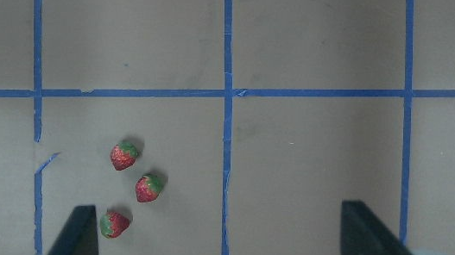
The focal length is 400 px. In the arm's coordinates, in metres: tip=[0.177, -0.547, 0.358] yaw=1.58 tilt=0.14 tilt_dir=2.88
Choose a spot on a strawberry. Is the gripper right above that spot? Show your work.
Strawberry: pixel (124, 153)
Spot straight below the gripper: (189, 120)
Gap right in the picture ≈ -0.079 m
Gap up in the picture ≈ -0.035 m
Picture right, in the arm's axes = (cos(yaw), sin(yaw)) = (cos(1.58), sin(1.58)) = (-0.009, 1.000)
Picture up, in the arm's axes = (-sin(yaw), cos(yaw)) = (-1.000, -0.009)
Move = gap right * picture right + gap up * picture up = -0.079 * (-0.009, 1.000) + (-0.035) * (-1.000, -0.009) = (0.036, -0.079) m
New position = tip + move = (0.177, -0.547) + (0.036, -0.079) = (0.213, -0.626) m
Distance to move = sqrt(0.036^2 + (-0.079)^2) = 0.087 m
Lined up (within 0.02 m)? 0.087 >= 0.02, so no
